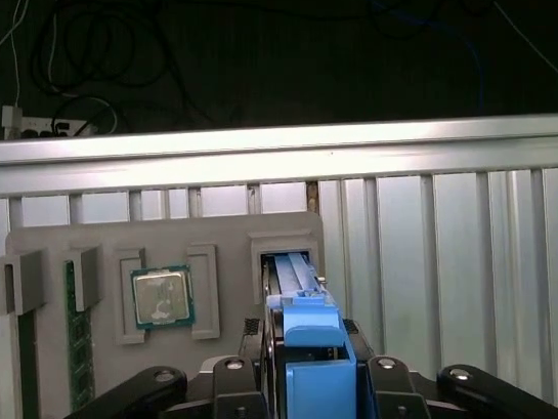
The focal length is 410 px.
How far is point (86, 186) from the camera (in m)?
0.269
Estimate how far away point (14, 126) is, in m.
1.048
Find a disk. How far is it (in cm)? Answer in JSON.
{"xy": [313, 332], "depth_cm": 12.3}
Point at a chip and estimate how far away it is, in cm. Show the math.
Location: (162, 297)
Edge pixels: (132, 301), (192, 293)
Size in pixels = sqrt((192 - 132)^2 + (301 - 293)^2) = 61 px
True size: about 3.7 cm
Depth = focal length * true size / size in pixels = 410 * 3.7 / 61 = 24.9 cm
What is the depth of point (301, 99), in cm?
110.1
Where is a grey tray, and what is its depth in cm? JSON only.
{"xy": [233, 240], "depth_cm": 26.4}
